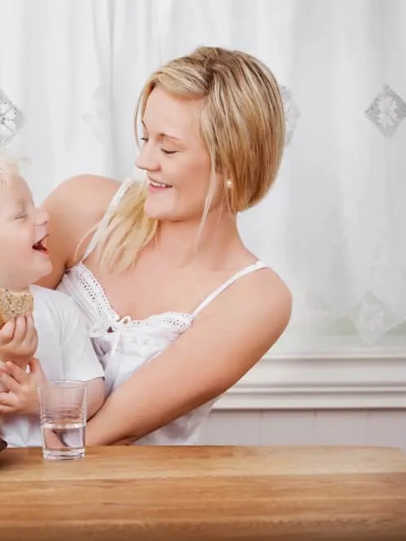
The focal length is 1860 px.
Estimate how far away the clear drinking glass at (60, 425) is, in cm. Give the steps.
Edges: (63, 381), (64, 460)
Actual size ~ 9.4 cm
Size in the image = sqrt((64 - 63)**2 + (460 - 381)**2) = 79 px
Depth = focal length * actual size / size in the image = 1860 * 9.4 / 79 = 221.3 cm
